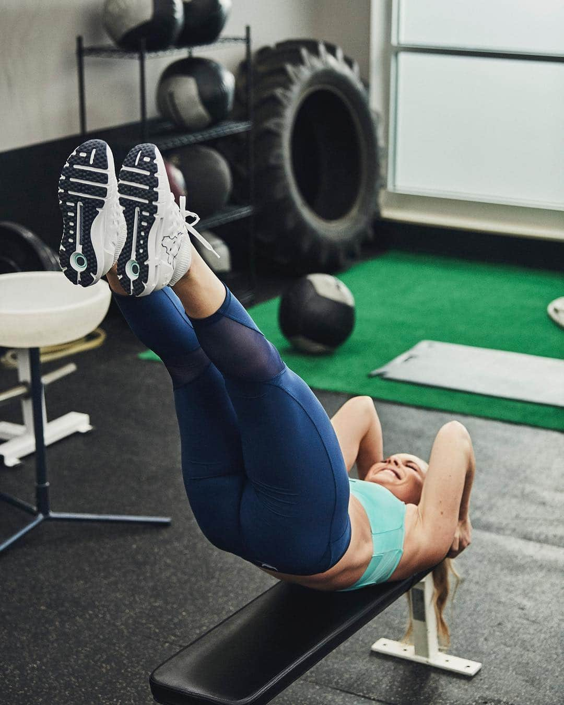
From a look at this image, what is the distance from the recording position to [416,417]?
3922mm

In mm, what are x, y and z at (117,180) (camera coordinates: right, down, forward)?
(-283, -297, 1808)

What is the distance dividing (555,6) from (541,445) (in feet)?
9.99

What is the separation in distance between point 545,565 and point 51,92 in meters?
3.04

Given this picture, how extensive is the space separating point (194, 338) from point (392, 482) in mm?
698

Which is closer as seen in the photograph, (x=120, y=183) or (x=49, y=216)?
(x=120, y=183)

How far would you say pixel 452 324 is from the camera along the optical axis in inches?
195

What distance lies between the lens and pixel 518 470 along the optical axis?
350 cm

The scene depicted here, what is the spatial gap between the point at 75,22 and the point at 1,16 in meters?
0.42

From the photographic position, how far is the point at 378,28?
243 inches

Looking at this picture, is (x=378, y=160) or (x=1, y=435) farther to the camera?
(x=378, y=160)

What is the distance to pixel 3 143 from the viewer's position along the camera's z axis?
178 inches

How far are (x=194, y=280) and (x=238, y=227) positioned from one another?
14.0 feet

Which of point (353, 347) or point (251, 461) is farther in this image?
point (353, 347)

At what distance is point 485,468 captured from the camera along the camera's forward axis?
3.51 m

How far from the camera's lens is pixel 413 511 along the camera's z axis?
2217mm

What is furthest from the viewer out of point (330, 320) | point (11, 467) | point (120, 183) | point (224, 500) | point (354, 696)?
point (330, 320)

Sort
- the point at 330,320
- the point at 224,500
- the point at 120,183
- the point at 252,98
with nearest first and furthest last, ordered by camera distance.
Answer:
the point at 120,183
the point at 224,500
the point at 330,320
the point at 252,98

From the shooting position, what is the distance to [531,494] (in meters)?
3.33

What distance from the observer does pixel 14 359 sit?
15.0 feet

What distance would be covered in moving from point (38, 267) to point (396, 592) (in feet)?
6.87

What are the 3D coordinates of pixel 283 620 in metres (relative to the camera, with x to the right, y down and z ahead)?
(0.00, 0.52, 2.03)

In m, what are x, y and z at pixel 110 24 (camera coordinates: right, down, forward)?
(-0.73, -1.39, 4.45)
